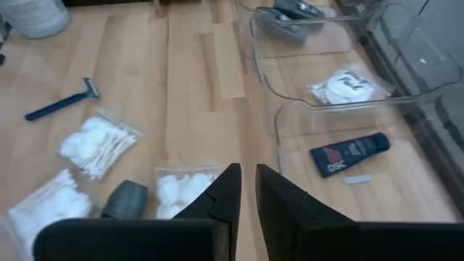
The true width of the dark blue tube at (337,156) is 3.5cm.
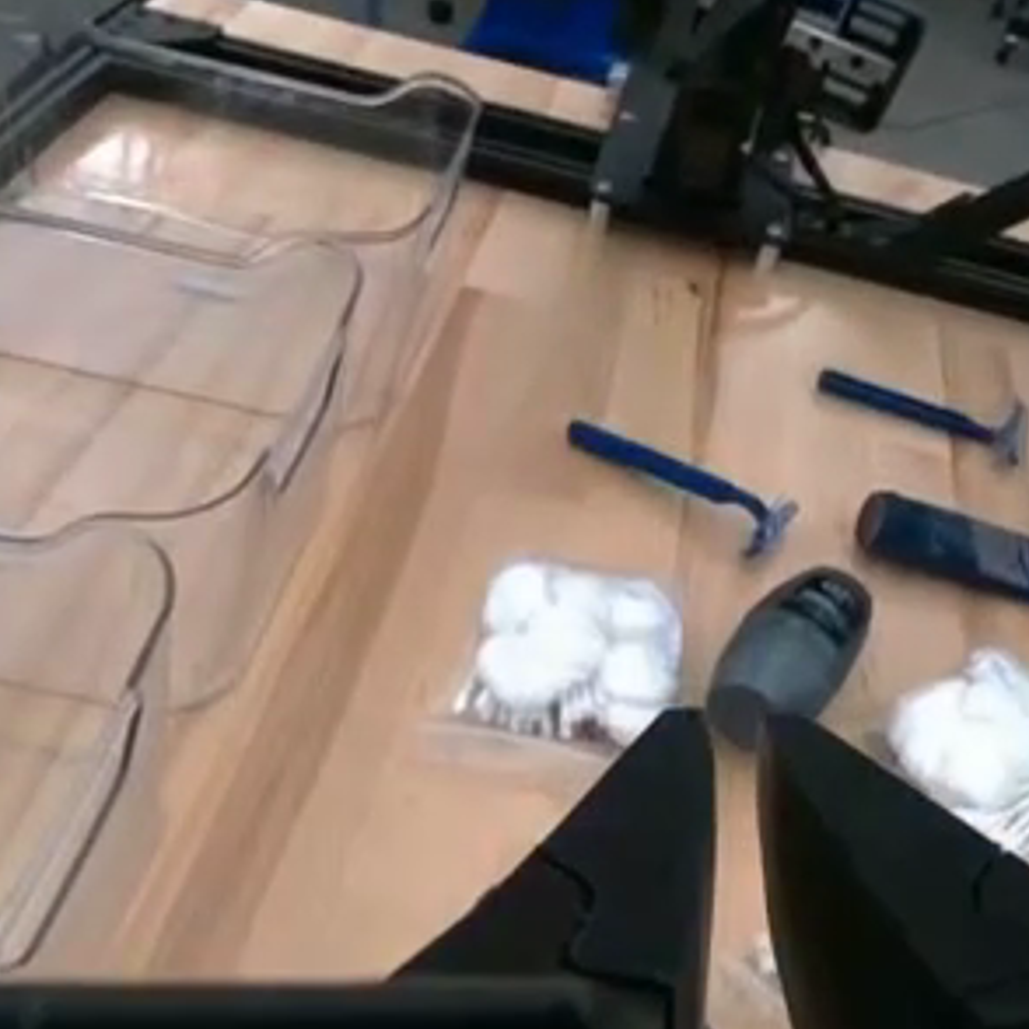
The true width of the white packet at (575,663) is 7.6cm.
